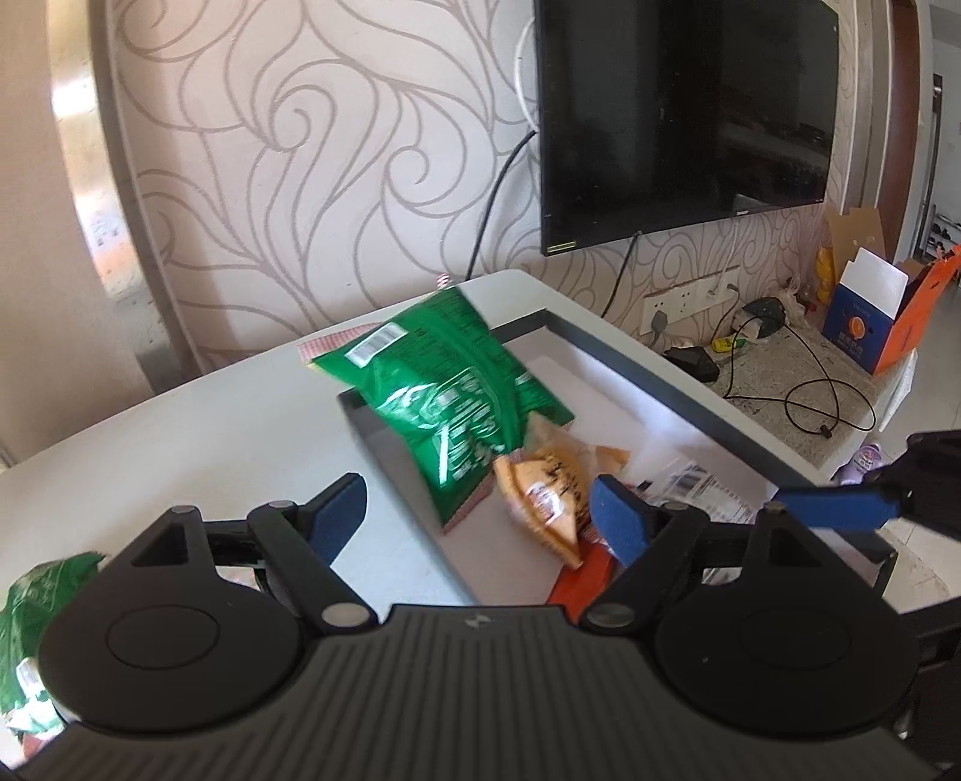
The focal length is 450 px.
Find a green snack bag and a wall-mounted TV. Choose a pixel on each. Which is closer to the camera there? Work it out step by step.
Green snack bag: at (435, 372), depth ≈ 22.8 cm
Wall-mounted TV: at (682, 112), depth ≈ 51.6 cm
Comparison: 22.8 < 51.6
Answer: green snack bag
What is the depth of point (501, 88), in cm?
47.9
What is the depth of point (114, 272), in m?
0.326
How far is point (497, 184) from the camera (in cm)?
50.3
